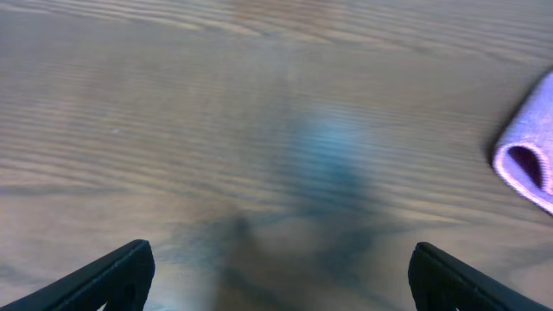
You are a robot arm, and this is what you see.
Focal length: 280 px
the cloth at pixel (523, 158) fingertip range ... 24.4 cm
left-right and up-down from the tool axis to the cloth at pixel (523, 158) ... 20.2 cm right / 3.0 cm down
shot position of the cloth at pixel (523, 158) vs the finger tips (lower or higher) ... higher
